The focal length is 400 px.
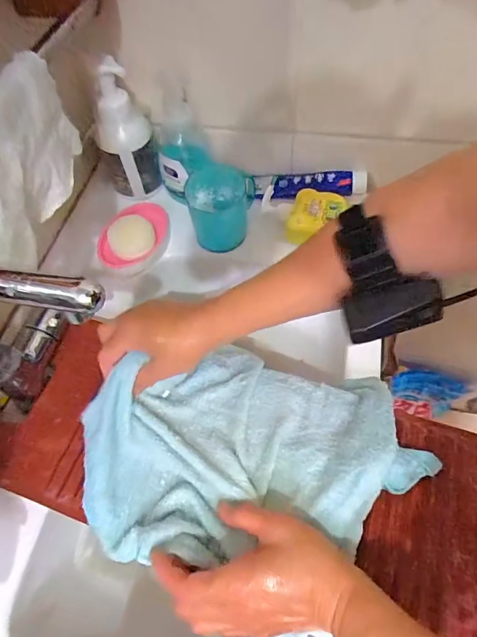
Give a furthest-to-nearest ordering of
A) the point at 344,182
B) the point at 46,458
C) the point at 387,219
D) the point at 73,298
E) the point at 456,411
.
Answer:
the point at 456,411, the point at 344,182, the point at 46,458, the point at 387,219, the point at 73,298

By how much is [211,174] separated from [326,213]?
17.0 centimetres

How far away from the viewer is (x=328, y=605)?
11.61 inches

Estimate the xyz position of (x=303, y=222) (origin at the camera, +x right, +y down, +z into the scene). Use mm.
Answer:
(91, -134, 560)

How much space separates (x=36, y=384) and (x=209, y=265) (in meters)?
0.279

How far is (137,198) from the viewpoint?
63.3 centimetres

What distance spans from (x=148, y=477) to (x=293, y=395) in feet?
0.548

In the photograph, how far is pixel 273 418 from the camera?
412mm

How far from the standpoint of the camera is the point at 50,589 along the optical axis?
16.44 inches

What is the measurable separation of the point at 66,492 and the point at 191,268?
0.331m

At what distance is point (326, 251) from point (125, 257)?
34.0 cm

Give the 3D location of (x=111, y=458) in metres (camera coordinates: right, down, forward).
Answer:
(-0.121, 0.134, 0.382)

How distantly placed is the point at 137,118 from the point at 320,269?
0.405m

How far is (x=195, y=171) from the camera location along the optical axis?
556mm

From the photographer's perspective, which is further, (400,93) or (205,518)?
(400,93)

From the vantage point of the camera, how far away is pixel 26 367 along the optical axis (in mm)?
427

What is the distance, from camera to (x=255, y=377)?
0.433m

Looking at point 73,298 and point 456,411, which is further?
point 456,411

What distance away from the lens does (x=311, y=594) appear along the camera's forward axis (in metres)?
0.297

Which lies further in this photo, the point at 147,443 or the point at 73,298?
the point at 147,443

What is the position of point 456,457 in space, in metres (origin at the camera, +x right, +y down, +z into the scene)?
(0.211, 0.134, 0.387)

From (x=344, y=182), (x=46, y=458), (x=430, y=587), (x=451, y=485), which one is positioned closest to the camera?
(x=430, y=587)

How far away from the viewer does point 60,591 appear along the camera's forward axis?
1.384ft
